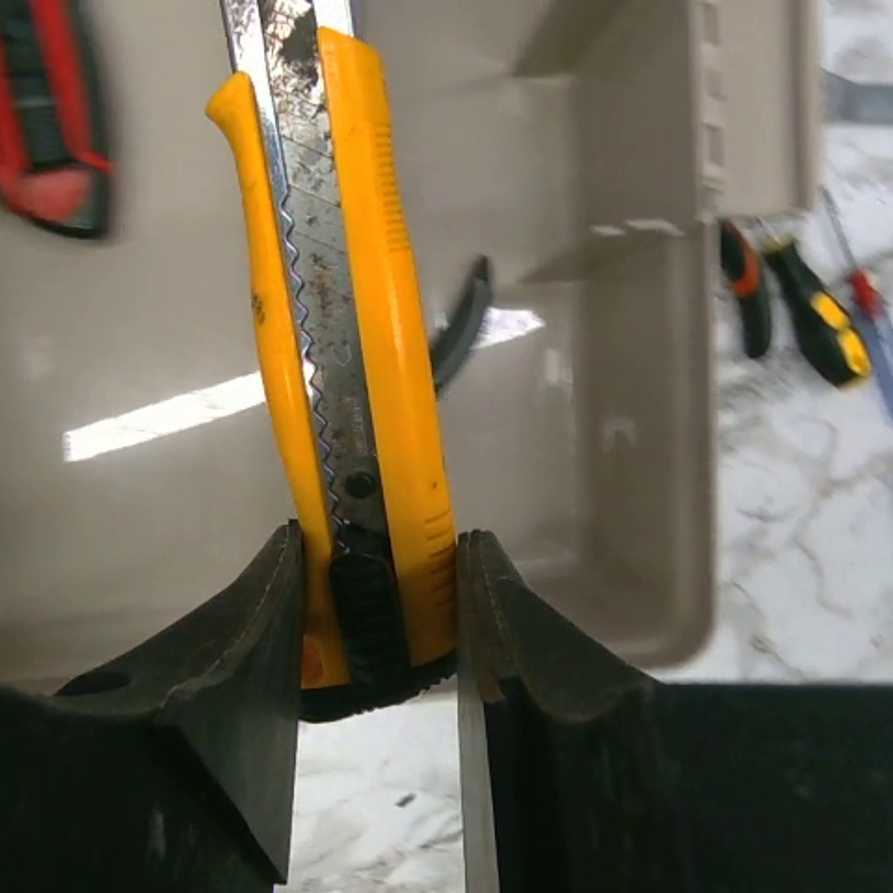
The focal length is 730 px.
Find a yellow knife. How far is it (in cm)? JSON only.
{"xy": [363, 279], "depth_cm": 12.5}
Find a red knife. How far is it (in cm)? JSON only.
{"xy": [30, 112], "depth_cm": 20.0}
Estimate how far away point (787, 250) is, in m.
0.367
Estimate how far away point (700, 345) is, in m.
0.268
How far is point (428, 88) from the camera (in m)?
0.350
